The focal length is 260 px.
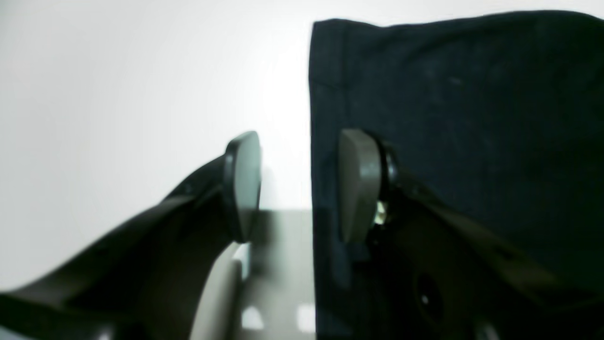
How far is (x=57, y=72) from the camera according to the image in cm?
18.6

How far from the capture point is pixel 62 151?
17.2cm

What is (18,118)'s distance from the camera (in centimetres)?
18.1

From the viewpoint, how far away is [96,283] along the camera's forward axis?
4.8cm

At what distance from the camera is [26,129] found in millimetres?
179

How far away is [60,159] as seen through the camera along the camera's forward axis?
0.171 m

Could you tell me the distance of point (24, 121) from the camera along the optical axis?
0.180 meters

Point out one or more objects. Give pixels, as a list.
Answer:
- T-shirt (448,117)
